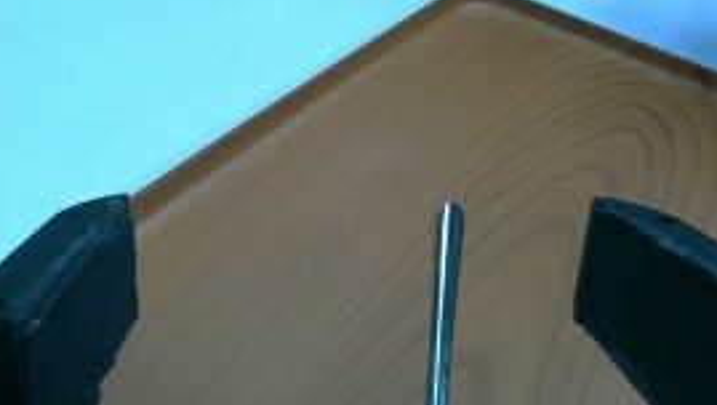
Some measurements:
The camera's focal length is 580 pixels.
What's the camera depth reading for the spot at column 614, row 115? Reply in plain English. The depth is 0.331 m.
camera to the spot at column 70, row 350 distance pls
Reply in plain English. The spot at column 70, row 350 sits about 0.070 m away.
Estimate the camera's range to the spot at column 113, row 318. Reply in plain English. Roughly 0.084 m from the viewpoint.
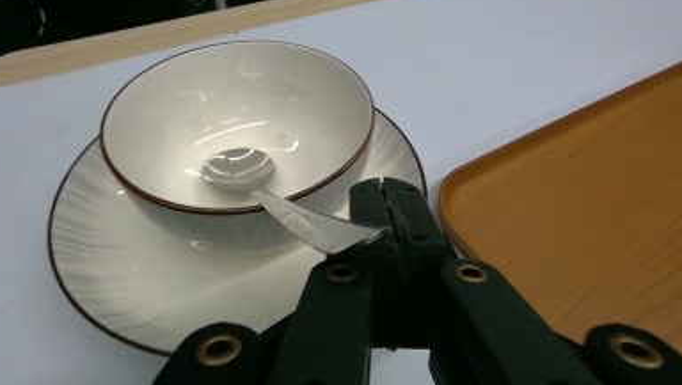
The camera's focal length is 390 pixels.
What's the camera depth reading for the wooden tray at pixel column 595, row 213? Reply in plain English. The depth is 0.224 m.
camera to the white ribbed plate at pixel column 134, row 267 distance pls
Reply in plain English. The white ribbed plate at pixel column 134, row 267 sits about 0.183 m away.
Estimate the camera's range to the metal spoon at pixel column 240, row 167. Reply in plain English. Roughly 0.200 m from the viewpoint.
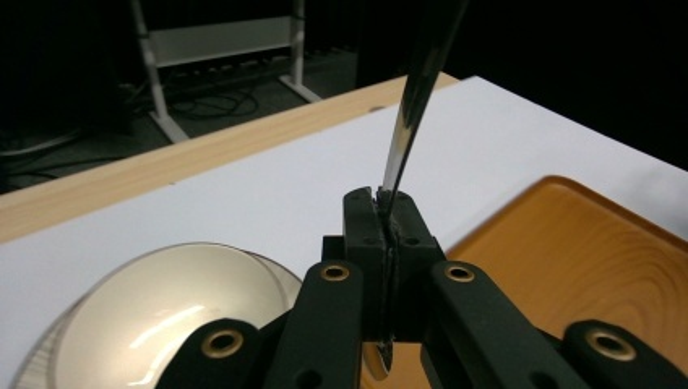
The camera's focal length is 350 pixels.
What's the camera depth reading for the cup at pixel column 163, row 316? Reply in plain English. The depth is 0.220 m.
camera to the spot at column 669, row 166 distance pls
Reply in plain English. The spot at column 669, row 166 sits about 0.518 m away.
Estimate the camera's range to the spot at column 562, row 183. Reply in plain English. Roughly 0.439 m from the viewpoint.
